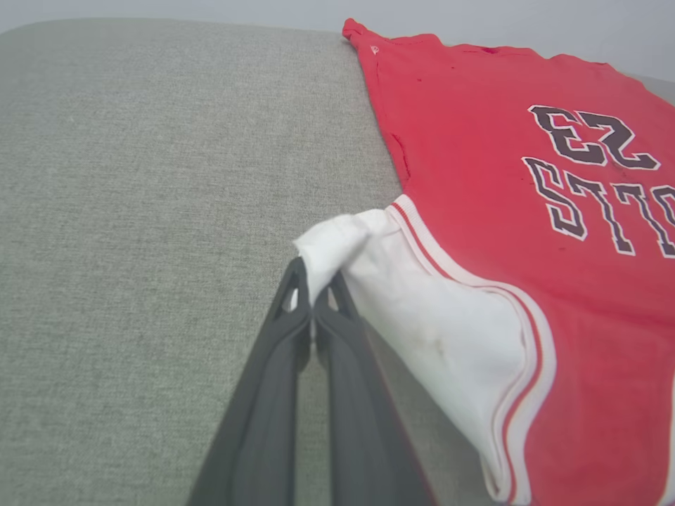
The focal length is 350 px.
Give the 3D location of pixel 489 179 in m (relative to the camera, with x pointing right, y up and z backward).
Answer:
(0.102, 0.050, -0.233)

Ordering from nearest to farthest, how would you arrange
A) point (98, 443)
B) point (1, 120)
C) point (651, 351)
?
point (98, 443) → point (651, 351) → point (1, 120)

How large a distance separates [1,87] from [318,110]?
0.26 m

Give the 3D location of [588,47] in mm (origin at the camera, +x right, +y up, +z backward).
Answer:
(469, 384, -623)

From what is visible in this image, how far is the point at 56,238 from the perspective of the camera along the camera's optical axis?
0.566 feet

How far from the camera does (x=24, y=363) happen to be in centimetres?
14.1

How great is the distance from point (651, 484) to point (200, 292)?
0.689 ft

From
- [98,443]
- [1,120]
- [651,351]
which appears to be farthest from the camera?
[1,120]

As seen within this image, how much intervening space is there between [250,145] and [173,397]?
159mm

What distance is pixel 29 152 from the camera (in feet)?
0.68

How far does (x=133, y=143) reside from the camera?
0.22 metres

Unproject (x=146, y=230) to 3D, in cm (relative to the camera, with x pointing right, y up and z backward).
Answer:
(-10.4, 1.2, -18.1)

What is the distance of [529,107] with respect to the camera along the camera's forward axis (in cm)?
30.5

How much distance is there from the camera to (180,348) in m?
0.15

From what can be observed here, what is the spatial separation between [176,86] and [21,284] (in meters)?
0.19

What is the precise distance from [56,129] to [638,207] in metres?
0.40

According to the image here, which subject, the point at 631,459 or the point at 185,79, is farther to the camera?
the point at 185,79

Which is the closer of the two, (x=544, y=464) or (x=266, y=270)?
(x=544, y=464)

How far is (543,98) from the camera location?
32.1 cm

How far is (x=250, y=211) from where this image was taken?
7.69 inches

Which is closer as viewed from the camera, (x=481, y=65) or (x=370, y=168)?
(x=370, y=168)

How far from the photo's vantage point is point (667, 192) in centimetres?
25.4

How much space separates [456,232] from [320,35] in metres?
0.31
